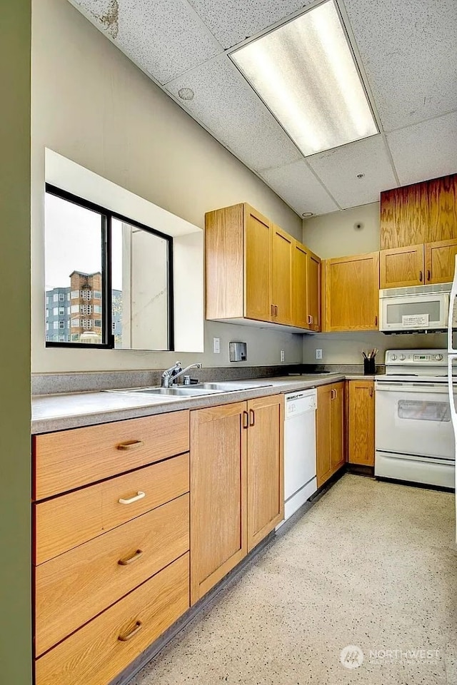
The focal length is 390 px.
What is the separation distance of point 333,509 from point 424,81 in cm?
271

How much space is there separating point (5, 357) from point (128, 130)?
6.36 feet

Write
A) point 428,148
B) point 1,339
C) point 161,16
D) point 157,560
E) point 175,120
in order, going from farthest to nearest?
1. point 428,148
2. point 175,120
3. point 161,16
4. point 157,560
5. point 1,339

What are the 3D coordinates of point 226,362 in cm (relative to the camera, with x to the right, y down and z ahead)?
(-2, 15, 292)

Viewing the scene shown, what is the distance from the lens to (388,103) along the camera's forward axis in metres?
2.40

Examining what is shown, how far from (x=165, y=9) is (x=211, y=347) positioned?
6.01 feet

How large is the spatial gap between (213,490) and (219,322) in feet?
4.63

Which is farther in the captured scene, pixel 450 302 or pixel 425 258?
pixel 425 258

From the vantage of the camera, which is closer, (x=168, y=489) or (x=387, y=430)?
(x=168, y=489)

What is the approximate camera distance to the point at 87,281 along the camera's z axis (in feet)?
8.08

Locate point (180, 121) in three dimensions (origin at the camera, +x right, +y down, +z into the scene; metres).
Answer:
(-0.30, -1.39, 2.45)

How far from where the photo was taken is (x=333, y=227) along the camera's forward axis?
14.0 feet

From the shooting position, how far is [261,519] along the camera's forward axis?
204 centimetres

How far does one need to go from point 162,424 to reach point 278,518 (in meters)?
1.22

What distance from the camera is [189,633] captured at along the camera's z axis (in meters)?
1.48

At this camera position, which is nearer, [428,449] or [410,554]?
[410,554]

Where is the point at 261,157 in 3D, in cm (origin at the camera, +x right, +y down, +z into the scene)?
(26, -146, 306)

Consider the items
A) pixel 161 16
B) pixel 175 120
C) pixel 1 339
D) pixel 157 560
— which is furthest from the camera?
pixel 175 120

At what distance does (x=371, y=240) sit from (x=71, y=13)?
317 cm

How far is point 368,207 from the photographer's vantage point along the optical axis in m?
4.02

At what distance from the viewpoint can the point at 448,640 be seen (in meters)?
1.46

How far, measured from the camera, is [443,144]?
2873mm

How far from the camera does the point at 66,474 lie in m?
1.03
